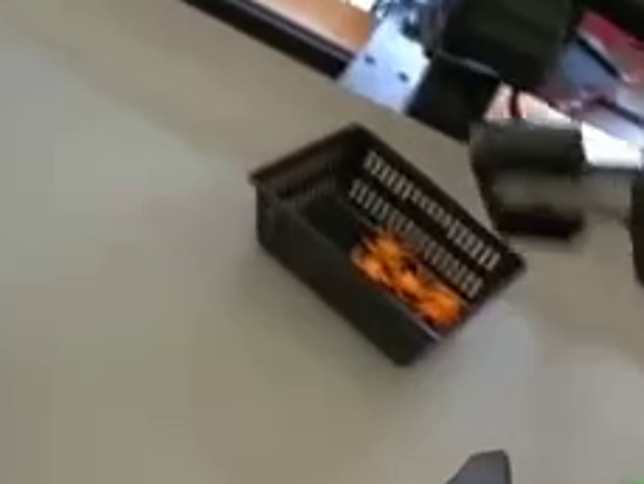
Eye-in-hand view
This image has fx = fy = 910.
So how far away from us is the spot at (611, 249) in this picture, in cm?
Roughly 70.7 cm.
how far is it the spot at (195, 454) to the spot at (229, 7)
Measure in cm.
Roughly 39.1 cm.
Could you tell me how far apart the spot at (302, 170) and the spot at (546, 150) really are, in cm?
Roughly 30.9 cm.
